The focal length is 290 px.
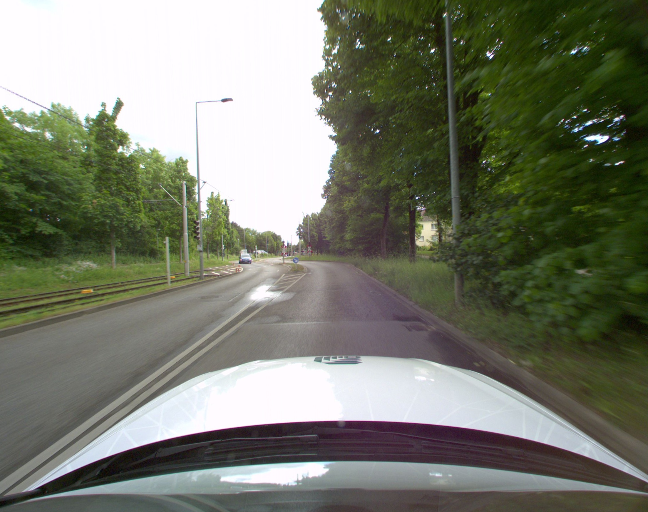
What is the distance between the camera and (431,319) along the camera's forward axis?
5.58 meters

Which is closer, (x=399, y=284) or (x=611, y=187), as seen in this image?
(x=611, y=187)

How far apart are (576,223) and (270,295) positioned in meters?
8.17

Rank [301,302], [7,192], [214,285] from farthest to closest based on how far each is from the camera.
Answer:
[7,192] → [214,285] → [301,302]

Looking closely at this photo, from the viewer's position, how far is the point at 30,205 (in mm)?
19953

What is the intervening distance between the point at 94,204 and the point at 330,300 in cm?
2074

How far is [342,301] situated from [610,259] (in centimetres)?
564

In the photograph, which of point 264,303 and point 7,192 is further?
point 7,192

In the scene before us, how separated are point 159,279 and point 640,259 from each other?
23193mm

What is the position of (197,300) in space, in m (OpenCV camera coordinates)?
(-4.03, 1.39, 9.28)

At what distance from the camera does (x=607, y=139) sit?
3.66 metres

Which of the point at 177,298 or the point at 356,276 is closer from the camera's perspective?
the point at 177,298

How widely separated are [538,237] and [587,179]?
38.6 inches

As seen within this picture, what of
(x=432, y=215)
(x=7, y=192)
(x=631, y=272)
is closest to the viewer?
(x=631, y=272)

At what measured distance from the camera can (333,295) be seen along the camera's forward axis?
919cm

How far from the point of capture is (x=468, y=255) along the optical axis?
5223 millimetres

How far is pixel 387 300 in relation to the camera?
810 cm

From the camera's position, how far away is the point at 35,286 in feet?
50.1

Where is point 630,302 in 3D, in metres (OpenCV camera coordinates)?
(3.47, 0.52, 3.12)

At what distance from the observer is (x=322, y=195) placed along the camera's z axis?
3757 cm

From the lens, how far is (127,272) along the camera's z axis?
73.8 ft

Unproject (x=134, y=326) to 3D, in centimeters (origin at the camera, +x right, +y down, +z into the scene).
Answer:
(-397, 145, 617)

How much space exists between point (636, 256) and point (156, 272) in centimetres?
2917
